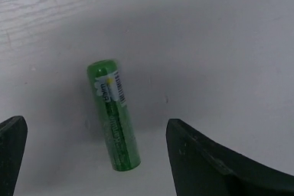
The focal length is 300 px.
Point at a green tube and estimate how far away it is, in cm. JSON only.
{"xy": [113, 115], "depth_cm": 17.4}
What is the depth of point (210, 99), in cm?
19.6
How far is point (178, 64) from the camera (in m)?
0.188
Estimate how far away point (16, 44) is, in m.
0.174
